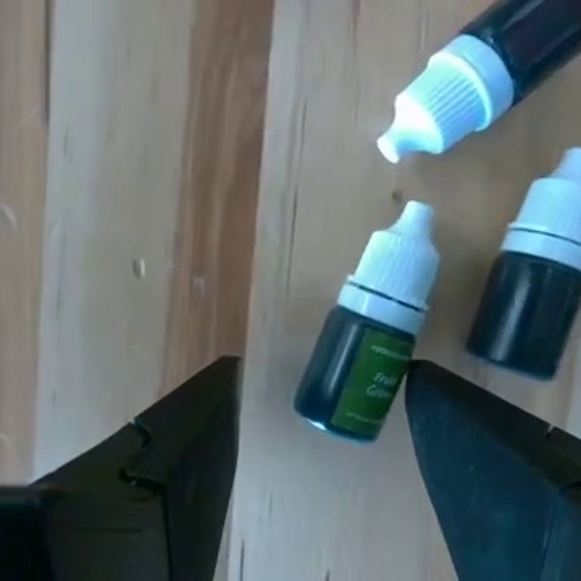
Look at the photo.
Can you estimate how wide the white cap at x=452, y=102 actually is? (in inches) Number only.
0.6
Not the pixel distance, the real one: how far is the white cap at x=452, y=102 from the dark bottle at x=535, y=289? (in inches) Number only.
1.5
